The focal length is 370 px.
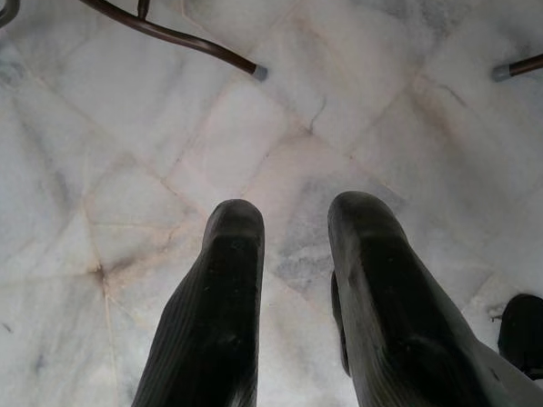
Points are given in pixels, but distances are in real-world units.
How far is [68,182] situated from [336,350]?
0.61 metres

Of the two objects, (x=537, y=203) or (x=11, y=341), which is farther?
(x=11, y=341)

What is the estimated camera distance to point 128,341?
69.9 centimetres

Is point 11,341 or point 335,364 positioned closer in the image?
point 335,364

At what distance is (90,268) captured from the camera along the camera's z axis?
28.59 inches

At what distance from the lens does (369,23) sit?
69.0cm

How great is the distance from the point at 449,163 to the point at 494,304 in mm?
245

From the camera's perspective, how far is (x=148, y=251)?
71.0 centimetres

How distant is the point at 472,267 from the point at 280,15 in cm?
58.0

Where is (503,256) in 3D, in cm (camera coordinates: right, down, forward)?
(38.7, 8.9, 61.7)

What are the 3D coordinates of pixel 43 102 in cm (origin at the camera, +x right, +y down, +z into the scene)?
(-49.1, -21.8, 79.2)

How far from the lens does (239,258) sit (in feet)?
0.22

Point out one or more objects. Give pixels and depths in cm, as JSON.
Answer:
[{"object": "table leg", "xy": [205, 49], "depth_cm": 62.9}, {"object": "marble floor", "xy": [88, 117], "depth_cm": 76.6}]

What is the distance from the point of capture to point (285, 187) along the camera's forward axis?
0.68 m

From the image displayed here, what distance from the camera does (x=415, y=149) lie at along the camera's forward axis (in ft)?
2.14

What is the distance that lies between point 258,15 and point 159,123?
288 mm

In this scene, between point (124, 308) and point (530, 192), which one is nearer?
point (530, 192)

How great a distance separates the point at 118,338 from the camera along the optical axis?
703 mm
